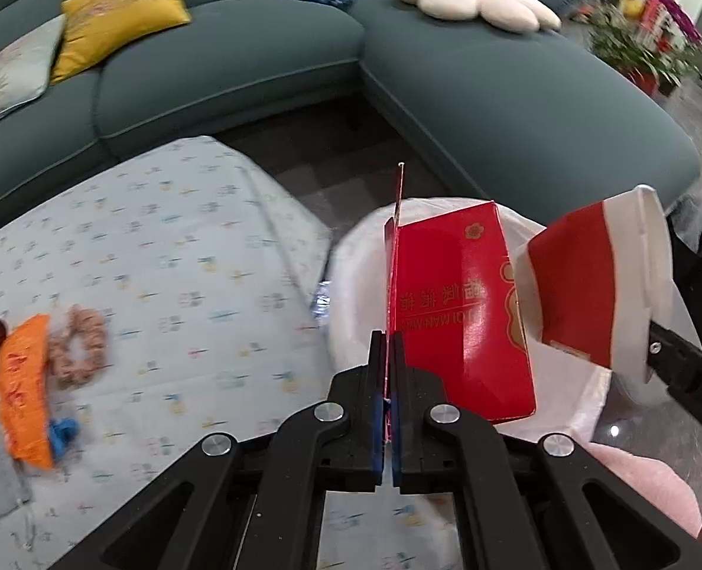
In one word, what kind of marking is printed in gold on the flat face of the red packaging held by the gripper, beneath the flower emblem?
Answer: Text
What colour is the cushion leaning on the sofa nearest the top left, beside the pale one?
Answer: Mustard yellow
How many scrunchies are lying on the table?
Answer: There is one scrunchie on the table.
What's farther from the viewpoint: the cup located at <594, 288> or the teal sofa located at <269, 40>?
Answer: the teal sofa
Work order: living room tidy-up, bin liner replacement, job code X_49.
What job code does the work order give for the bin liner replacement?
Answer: X_49
